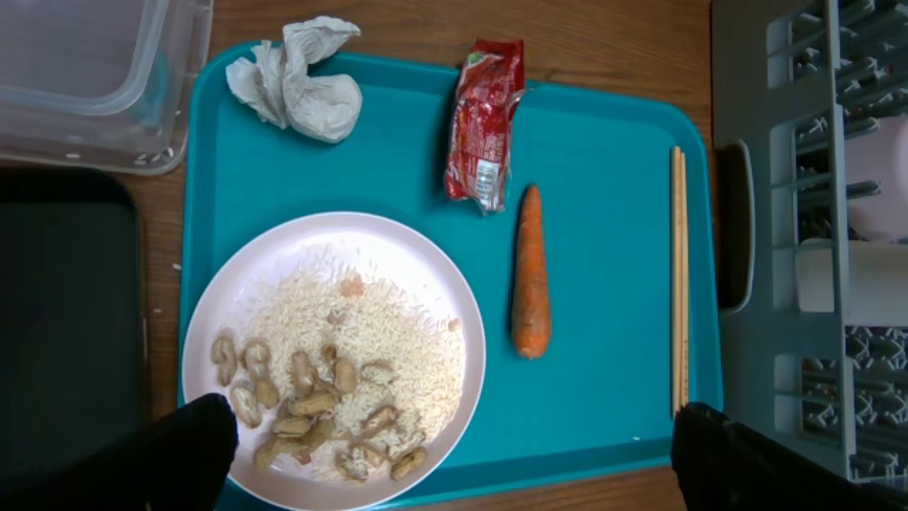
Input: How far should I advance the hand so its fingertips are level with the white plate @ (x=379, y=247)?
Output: Approx. 212 mm.
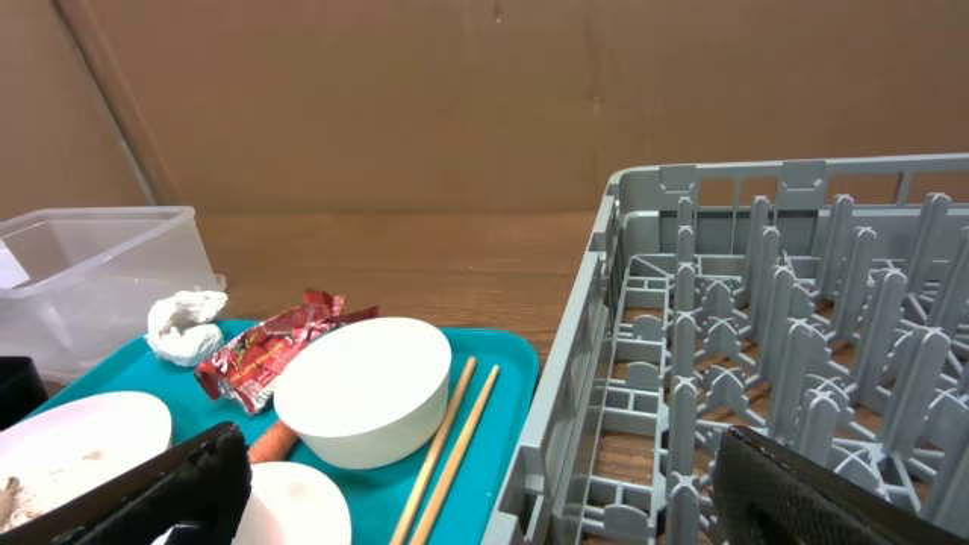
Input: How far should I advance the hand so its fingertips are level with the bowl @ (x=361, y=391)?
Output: Approx. 193 mm.
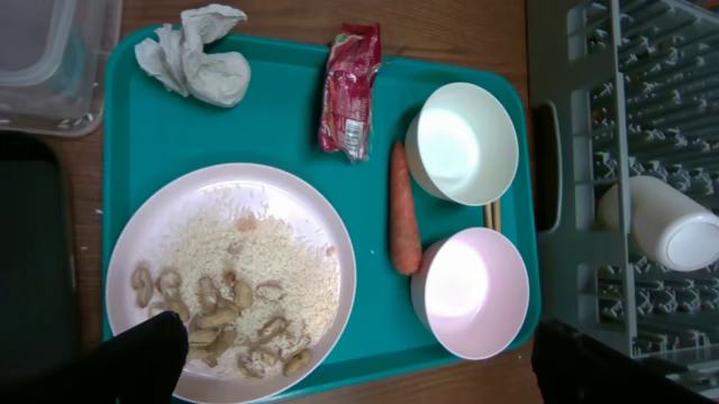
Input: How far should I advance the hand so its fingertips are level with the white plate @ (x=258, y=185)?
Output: Approx. 208 mm.
